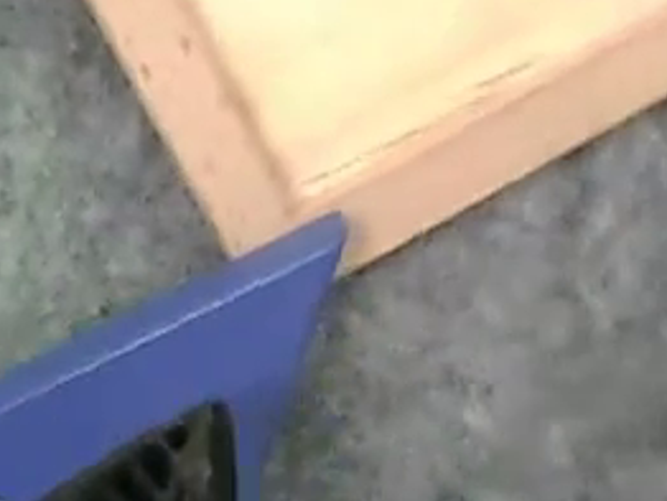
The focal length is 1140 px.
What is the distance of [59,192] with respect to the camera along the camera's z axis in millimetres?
154

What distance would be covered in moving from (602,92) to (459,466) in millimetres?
58

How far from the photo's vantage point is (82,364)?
0.483 feet

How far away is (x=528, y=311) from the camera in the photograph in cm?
17.0

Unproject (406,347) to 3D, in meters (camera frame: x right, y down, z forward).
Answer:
(0.011, 0.014, 0.166)

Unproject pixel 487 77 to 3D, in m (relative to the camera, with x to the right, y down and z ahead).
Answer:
(0.022, -0.025, 0.163)

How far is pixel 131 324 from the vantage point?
6.00 inches

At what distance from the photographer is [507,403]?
0.171m

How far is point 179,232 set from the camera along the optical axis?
158 mm

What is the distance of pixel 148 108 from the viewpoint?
15.2 centimetres

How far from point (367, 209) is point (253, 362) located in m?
0.027

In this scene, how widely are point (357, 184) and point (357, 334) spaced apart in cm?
2.2

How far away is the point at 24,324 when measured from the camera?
0.510 ft

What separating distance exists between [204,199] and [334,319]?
0.085 feet

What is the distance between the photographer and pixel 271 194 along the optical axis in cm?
15.5

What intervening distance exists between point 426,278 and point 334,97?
2.9cm

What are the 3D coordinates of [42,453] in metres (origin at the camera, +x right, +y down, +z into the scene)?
(-0.037, 0.026, 0.147)
